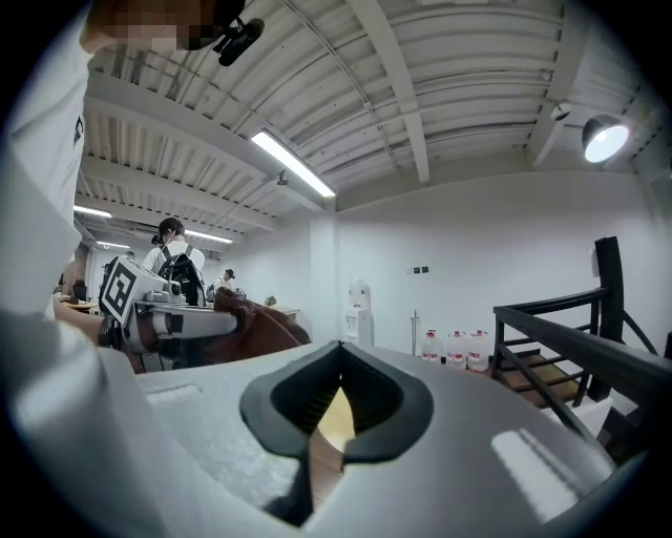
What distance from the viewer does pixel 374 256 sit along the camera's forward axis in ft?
7.192

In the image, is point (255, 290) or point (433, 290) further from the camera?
point (255, 290)

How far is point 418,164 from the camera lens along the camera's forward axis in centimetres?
156.1

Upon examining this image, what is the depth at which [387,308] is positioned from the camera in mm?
2046

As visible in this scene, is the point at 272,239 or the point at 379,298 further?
the point at 272,239

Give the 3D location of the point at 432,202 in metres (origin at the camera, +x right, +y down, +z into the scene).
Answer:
(1.178, -0.800, 1.804)

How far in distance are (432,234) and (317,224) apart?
1754mm

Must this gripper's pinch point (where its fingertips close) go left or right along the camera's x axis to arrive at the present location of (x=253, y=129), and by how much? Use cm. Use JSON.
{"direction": "left", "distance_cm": 91.3}

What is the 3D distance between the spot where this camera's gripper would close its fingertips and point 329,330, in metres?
2.408

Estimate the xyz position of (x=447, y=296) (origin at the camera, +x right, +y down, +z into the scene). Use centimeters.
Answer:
(128.2, 38.8, 166.8)

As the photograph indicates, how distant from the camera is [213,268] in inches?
167.35

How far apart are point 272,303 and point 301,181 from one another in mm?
2198

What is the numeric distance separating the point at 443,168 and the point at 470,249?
1105mm

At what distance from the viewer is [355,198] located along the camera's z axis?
7.805 ft

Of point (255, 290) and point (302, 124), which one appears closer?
point (302, 124)

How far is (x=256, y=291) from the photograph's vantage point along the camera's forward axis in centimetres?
355.7

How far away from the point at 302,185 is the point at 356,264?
1397 mm

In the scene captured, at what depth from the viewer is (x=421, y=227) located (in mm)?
1878

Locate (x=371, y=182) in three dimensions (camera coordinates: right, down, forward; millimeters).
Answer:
(468, -1257, 2249)

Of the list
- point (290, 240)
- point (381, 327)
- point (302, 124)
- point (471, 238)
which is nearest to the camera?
point (302, 124)

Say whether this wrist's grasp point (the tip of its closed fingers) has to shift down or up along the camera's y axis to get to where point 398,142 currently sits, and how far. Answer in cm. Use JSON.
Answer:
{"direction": "up", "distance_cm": 146.3}

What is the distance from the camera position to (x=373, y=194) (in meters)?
2.220

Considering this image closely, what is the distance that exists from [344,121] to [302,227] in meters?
1.976

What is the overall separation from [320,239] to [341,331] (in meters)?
1.488

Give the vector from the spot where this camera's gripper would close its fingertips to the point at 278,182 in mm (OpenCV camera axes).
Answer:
(-646, -921, 1399)

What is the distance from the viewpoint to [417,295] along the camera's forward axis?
186.9cm

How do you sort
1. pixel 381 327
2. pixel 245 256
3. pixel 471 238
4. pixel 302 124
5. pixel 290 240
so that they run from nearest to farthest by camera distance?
1. pixel 302 124
2. pixel 471 238
3. pixel 381 327
4. pixel 290 240
5. pixel 245 256
